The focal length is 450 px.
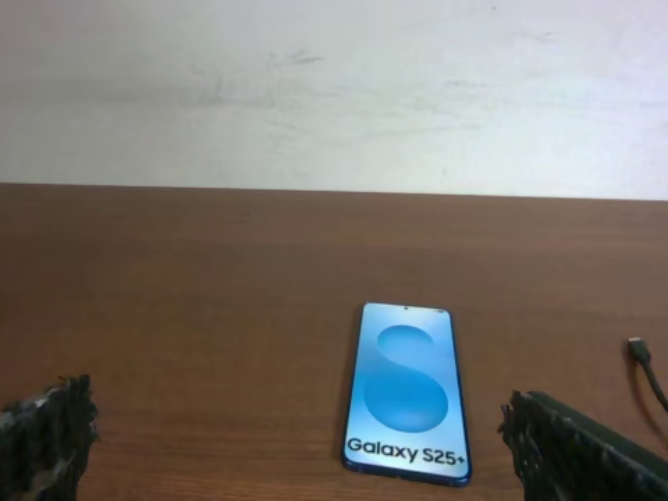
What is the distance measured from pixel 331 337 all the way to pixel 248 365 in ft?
0.234

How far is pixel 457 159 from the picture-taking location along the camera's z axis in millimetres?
605

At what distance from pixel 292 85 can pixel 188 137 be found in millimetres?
158

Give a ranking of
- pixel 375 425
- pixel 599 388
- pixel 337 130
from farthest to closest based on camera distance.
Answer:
pixel 337 130 > pixel 599 388 > pixel 375 425

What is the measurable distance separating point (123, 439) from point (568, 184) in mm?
599

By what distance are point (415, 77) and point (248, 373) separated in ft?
1.339

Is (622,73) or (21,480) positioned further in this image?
(622,73)

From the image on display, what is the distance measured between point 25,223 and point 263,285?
33.5 cm

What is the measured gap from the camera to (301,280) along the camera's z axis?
44.1cm

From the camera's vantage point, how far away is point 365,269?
45.9cm

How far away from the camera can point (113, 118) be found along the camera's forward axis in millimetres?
586

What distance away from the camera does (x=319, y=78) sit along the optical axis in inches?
21.92

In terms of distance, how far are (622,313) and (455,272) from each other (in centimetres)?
14.4

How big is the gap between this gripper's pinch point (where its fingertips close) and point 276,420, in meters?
0.218

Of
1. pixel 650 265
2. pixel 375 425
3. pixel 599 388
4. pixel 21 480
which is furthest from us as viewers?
pixel 650 265

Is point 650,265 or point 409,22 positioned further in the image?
point 409,22

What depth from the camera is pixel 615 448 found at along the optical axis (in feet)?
0.234

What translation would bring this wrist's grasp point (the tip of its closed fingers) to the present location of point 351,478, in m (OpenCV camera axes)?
(0.016, 0.099, 0.168)

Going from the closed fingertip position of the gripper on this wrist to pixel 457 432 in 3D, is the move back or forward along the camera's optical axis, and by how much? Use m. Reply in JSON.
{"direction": "forward", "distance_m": 0.192}

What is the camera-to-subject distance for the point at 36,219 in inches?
21.41

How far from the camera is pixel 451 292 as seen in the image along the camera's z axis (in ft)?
1.404

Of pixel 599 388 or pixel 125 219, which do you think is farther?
pixel 125 219

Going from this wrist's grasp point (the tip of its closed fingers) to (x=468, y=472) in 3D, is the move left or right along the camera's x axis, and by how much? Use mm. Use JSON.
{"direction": "right", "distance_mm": 84}

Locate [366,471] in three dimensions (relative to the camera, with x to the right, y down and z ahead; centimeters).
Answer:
(1.9, 13.0, 26.6)

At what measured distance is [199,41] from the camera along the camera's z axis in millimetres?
537

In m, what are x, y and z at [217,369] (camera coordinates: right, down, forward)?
(-0.087, 0.089, 0.334)

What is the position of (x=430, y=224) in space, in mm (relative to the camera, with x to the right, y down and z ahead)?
(115, -31, 548)
